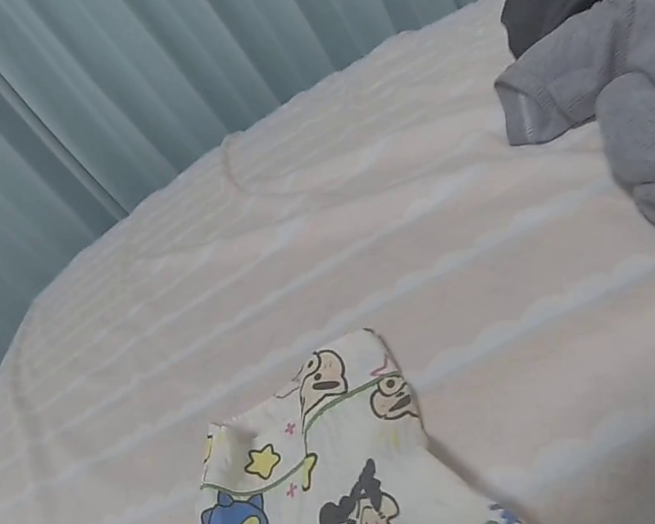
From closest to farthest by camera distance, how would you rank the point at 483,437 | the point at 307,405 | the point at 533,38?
the point at 483,437 → the point at 307,405 → the point at 533,38

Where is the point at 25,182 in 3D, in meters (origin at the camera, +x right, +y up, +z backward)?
(-0.938, 0.279, -1.201)

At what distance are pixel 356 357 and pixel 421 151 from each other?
0.800ft

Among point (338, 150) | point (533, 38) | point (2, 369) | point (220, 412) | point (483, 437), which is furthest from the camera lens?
point (2, 369)

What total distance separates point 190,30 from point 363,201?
1029 mm

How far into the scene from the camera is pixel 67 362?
580 mm

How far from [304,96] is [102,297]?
58.2 cm

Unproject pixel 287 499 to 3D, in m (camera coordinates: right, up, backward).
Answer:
(-0.024, -0.126, -0.205)

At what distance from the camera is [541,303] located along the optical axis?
21.0cm

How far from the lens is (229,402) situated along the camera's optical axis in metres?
0.296

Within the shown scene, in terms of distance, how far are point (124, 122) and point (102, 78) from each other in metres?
0.142

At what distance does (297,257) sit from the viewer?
389mm

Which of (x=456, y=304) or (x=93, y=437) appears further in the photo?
(x=93, y=437)

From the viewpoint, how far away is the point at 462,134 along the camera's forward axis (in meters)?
0.392

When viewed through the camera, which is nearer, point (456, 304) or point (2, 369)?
point (456, 304)

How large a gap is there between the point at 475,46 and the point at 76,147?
112.6 cm

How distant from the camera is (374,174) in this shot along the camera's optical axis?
424mm

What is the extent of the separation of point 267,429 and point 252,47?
46.39 inches

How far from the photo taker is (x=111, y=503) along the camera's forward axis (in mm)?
289

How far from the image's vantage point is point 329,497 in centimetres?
18.7

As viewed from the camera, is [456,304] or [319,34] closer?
[456,304]

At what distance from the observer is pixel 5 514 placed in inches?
15.11

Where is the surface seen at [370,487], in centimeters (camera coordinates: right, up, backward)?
(1.8, -9.8, -16.7)
